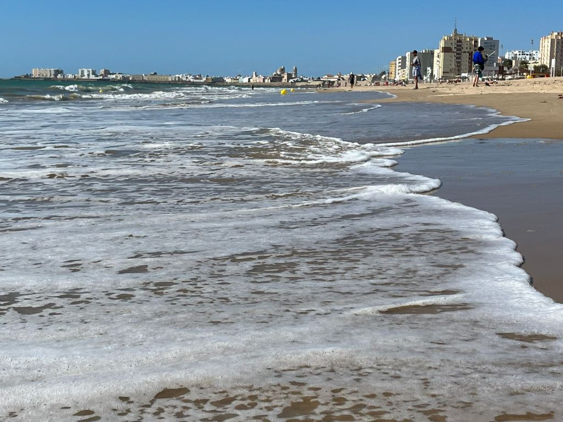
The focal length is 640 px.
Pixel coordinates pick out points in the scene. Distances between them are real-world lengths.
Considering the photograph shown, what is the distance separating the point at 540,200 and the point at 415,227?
3.84ft

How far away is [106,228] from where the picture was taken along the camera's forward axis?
3547 mm

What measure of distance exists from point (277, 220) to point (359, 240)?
0.69 metres

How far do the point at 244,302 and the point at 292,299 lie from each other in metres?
0.18

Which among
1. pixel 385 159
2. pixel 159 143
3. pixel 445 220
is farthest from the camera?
pixel 159 143

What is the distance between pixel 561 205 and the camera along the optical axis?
3910 mm

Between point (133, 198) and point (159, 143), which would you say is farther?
point (159, 143)

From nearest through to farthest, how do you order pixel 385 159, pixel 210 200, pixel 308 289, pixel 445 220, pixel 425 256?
pixel 308 289 → pixel 425 256 → pixel 445 220 → pixel 210 200 → pixel 385 159

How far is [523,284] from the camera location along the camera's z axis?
2420mm

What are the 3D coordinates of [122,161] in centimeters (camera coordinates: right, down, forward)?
(-169, -52, 678)

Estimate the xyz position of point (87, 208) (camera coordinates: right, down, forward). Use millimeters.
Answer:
(-1280, -16, 4195)

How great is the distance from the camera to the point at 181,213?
399cm

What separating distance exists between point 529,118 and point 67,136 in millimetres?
7879

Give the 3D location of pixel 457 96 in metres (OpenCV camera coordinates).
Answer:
(6.80, -4.43, 24.59)

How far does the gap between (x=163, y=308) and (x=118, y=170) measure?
13.4ft

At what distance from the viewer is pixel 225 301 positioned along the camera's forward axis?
2291mm

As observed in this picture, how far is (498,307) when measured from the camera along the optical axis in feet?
7.13

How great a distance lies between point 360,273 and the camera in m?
2.62

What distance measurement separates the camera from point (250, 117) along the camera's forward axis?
51.4ft

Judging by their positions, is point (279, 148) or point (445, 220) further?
point (279, 148)

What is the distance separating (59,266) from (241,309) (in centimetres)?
100

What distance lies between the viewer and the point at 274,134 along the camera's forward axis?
383 inches

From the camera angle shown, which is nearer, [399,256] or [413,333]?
[413,333]
